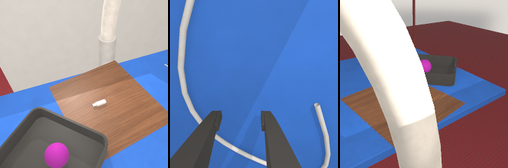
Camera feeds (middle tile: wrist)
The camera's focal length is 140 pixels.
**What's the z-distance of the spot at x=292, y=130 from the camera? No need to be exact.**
The distance between the lens and the spot at x=292, y=130 is 0.13 m.

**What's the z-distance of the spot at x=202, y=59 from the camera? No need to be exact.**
The distance between the lens and the spot at x=202, y=59 is 0.10 m.

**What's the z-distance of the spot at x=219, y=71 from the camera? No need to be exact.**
The distance between the lens and the spot at x=219, y=71 is 0.11 m.

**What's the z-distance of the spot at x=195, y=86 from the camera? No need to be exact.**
The distance between the lens and the spot at x=195, y=86 is 0.11 m.

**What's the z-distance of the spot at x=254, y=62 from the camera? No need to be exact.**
The distance between the lens and the spot at x=254, y=62 is 0.10 m.

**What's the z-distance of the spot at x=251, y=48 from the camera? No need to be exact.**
The distance between the lens and the spot at x=251, y=48 is 0.10 m.

